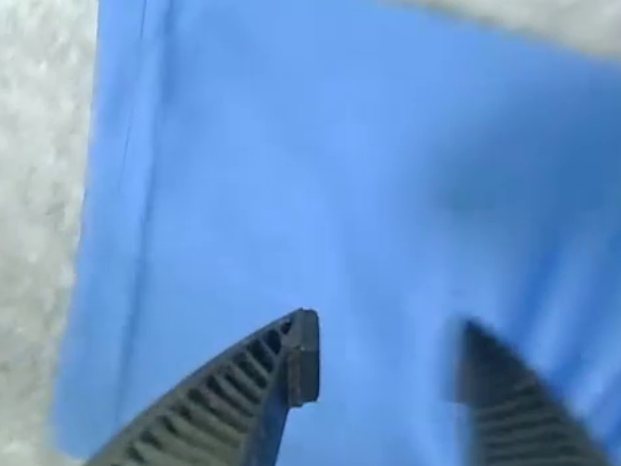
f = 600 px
Operator: From the camera's point of view, which is nearer: point (x=52, y=327) or point (x=410, y=66)? Answer in a sentence.
Robot: Weighing point (x=52, y=327) against point (x=410, y=66) for camera distance, the nearer is point (x=410, y=66).
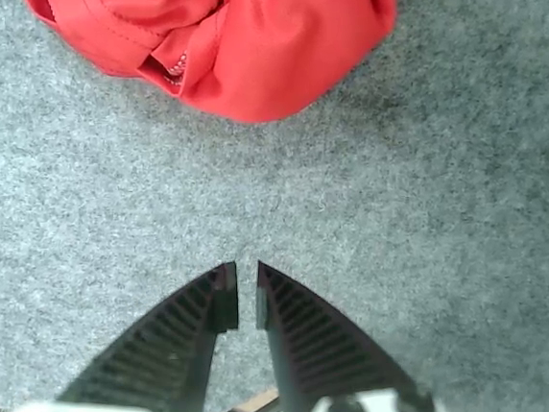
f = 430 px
Operator: From the camera's point of view, which is nearer: point (x=539, y=47) or the red shirt @ (x=216, y=32)? Answer in a sentence.
Robot: Weighing point (x=539, y=47) against the red shirt @ (x=216, y=32) for camera distance, the nearer is the red shirt @ (x=216, y=32).
